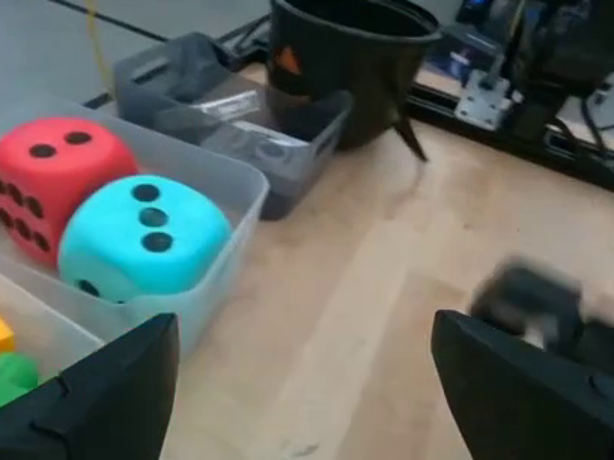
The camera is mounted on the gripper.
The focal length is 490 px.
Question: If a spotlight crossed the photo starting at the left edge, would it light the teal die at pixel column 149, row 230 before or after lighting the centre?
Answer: Before.

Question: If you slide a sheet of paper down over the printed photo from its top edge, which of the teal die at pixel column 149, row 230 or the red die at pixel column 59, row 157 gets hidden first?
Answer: The red die.

